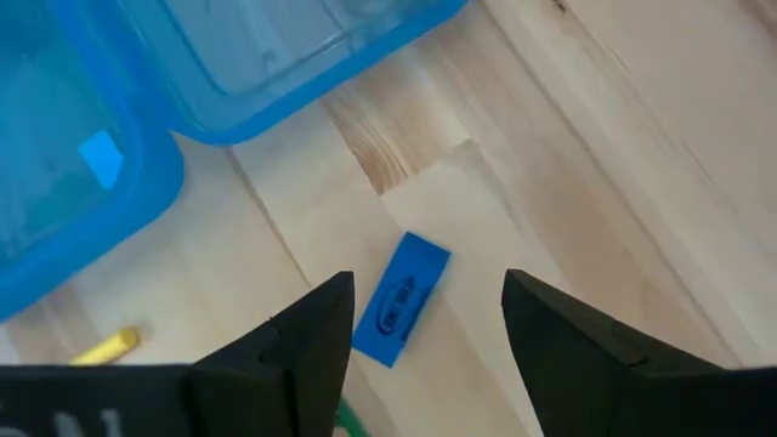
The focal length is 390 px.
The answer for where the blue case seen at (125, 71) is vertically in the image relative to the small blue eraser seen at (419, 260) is up.
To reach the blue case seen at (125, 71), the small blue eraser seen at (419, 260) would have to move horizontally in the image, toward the left.
